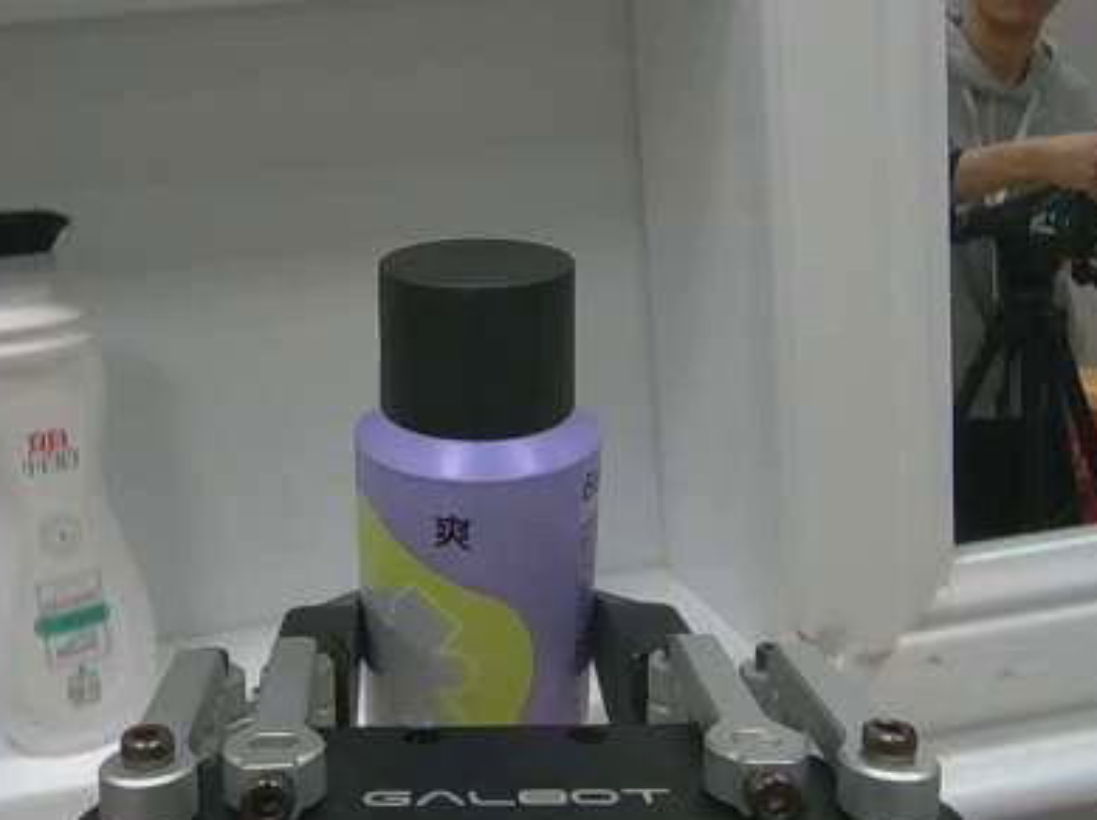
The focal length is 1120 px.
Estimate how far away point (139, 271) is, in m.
0.363
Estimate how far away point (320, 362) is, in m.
0.379
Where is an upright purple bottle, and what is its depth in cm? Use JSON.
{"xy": [475, 528], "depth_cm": 18.7}
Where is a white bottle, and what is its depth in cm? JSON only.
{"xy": [35, 491], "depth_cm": 29.7}
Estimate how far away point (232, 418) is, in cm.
37.7
